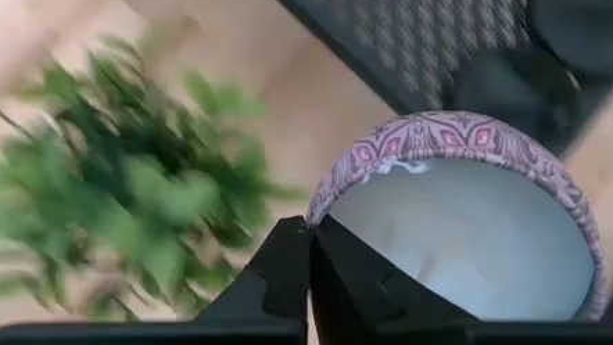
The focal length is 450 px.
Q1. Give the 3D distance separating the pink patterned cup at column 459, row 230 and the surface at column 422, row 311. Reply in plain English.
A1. Looks like 2.2 inches.

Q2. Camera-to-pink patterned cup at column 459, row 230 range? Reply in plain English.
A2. Somewhere near 4.5 inches.

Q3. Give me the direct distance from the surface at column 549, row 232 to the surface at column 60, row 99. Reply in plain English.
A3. ~8.9 inches

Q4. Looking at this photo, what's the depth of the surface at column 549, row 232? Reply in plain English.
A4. Maybe 4.3 inches.

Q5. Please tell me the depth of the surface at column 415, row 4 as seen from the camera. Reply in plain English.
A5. Depth: 9.1 inches.

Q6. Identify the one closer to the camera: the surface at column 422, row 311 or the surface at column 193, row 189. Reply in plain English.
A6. The surface at column 422, row 311 is in front.

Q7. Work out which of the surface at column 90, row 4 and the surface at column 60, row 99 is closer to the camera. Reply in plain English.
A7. Looks like the surface at column 60, row 99.

